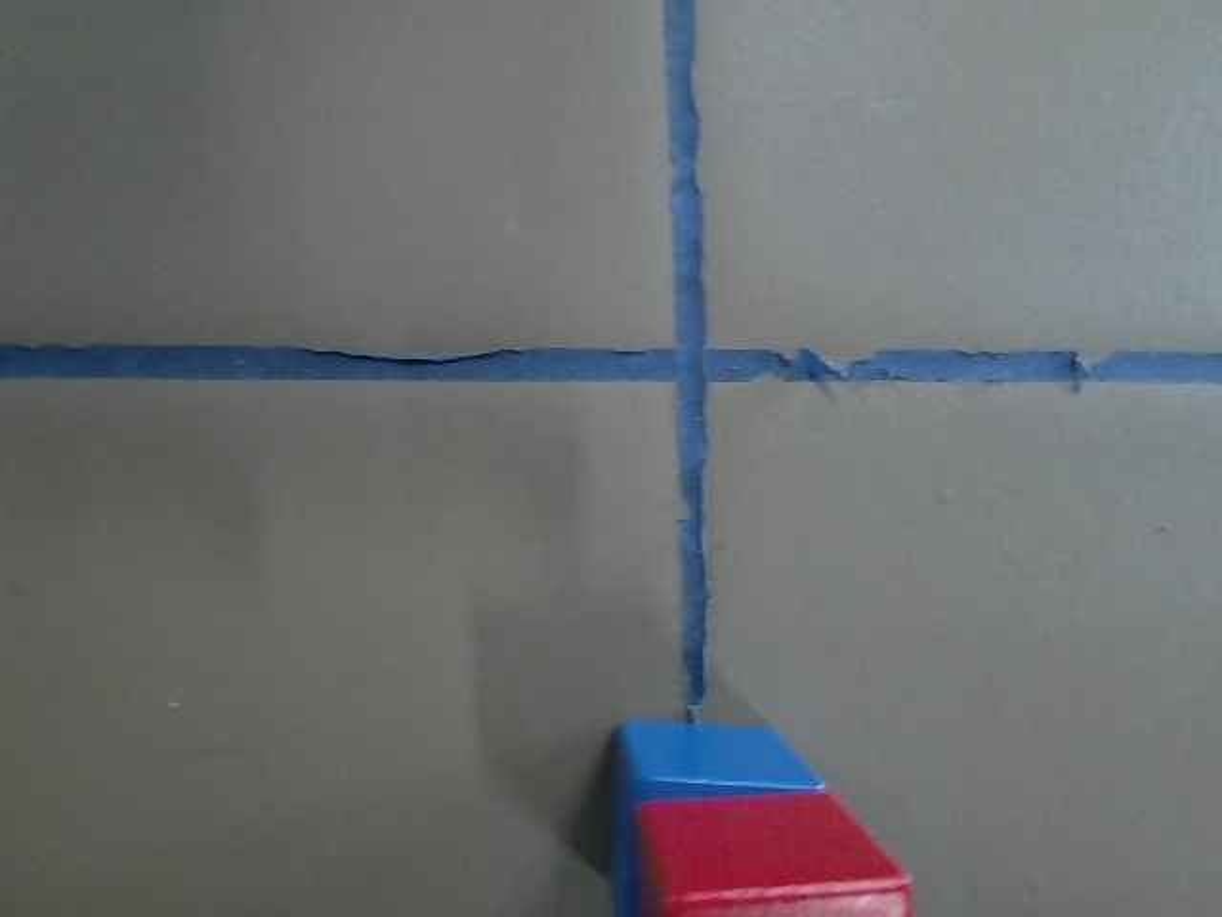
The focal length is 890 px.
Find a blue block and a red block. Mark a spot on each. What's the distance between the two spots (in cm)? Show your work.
Blue block: at (663, 759), depth ≈ 24.0 cm
Red block: at (791, 854), depth ≈ 19.2 cm
Offset in the image plane ≈ 2.5 cm
Depth offset = 24.0 - 19.2 = 4.8 cm
Straight-line distance = √(offset in the image plane² + depth offset²) = √(2.5² + 4.8²) = 5.4 cm
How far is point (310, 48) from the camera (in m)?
0.268
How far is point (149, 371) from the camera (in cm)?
26.3
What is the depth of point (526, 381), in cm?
27.2
